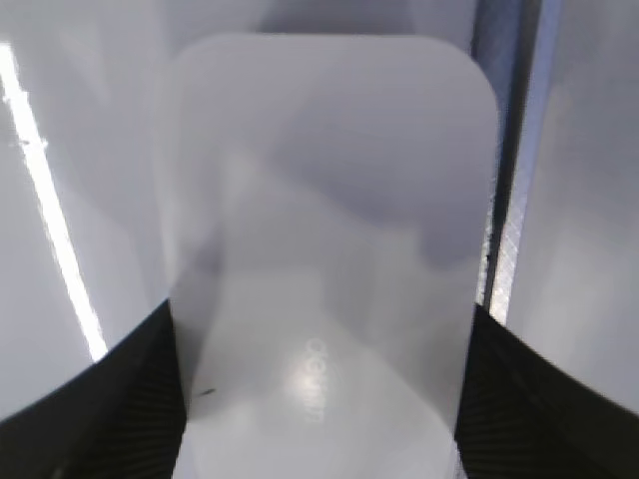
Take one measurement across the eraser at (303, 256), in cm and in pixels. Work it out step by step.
Real size ≈ 5.7 cm
Edge pixels: (177, 256), (478, 257)
Apparent size = √((478 - 177)² + (257 - 256)²) = 301 px
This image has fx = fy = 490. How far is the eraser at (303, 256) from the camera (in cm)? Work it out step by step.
Depth = focal length · real size / apparent size = 490 · 5.7 / 301 = 9.3 cm
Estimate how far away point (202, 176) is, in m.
0.088
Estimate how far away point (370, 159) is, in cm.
8.6
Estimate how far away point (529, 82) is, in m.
0.120
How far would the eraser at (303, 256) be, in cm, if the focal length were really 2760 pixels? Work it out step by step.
Depth = focal length · real size / apparent size = 2760 · 5.7 / 301 = 52.3 cm
